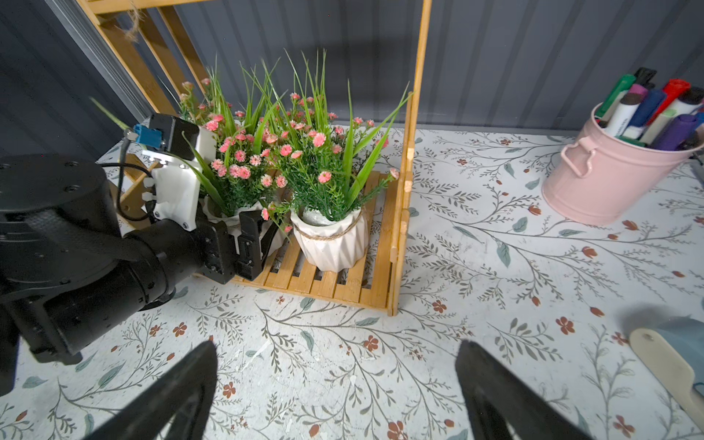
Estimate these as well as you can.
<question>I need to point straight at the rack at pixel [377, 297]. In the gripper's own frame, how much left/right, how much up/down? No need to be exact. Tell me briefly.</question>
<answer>Go 4 centimeters to the right and 12 centimeters down.</answer>
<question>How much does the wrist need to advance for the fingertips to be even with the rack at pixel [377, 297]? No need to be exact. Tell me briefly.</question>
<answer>Roughly 16 centimeters.</answer>
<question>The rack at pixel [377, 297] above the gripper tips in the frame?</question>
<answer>Yes.</answer>
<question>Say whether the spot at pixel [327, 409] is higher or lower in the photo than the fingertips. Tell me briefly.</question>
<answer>In the photo, the spot at pixel [327, 409] appears lower than the fingertips.</answer>
